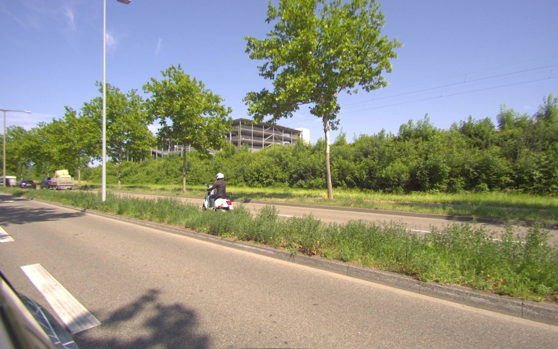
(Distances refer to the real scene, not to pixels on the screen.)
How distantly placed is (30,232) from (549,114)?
1302 inches

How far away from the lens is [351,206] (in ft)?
43.5

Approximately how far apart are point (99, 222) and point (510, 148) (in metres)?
26.0

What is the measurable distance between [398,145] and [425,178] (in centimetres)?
693

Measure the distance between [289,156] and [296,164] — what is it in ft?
10.4

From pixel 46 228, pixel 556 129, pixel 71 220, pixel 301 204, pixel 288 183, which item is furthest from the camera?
pixel 288 183

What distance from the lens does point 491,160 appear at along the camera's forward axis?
20.0 meters

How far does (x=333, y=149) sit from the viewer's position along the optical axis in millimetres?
31929

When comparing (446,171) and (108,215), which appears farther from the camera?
(446,171)

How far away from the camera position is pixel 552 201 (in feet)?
50.9

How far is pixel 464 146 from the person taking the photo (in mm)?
23855

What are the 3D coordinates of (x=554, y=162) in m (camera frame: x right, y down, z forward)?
(17.70, -0.68, 18.38)

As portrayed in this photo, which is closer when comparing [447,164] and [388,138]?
[447,164]

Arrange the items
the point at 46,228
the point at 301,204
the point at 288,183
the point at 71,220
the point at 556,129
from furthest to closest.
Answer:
the point at 288,183 → the point at 556,129 → the point at 301,204 → the point at 71,220 → the point at 46,228

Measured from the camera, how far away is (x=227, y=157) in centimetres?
4734

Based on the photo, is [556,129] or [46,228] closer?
[46,228]

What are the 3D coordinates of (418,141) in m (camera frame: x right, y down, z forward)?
(13.85, -3.01, 27.95)

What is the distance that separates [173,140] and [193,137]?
5220 millimetres

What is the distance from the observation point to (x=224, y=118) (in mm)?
25919

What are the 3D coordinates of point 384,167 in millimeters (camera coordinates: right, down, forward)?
(9774, -496, 25806)

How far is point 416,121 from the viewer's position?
29737 millimetres

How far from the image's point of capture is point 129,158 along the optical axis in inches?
1509

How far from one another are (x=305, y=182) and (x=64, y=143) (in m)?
37.1
